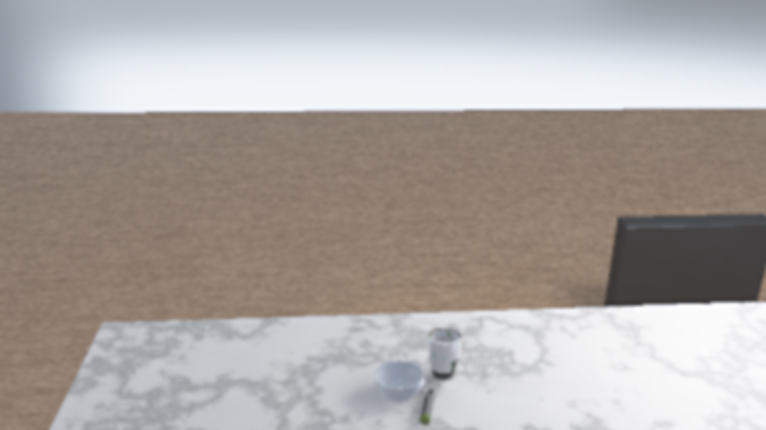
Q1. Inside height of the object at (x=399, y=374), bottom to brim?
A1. Approx. 3 centimeters

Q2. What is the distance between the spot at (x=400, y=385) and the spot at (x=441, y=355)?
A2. Approx. 8 centimeters

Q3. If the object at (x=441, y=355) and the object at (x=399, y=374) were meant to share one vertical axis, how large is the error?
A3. Approx. 9 centimeters

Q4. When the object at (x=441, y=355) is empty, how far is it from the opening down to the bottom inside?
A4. Approx. 7 centimeters

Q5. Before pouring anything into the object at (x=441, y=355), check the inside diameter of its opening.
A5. Approx. 4 centimeters

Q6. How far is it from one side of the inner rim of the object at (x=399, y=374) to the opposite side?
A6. Approx. 7 centimeters

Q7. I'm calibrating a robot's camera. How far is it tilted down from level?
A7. Approx. 23°

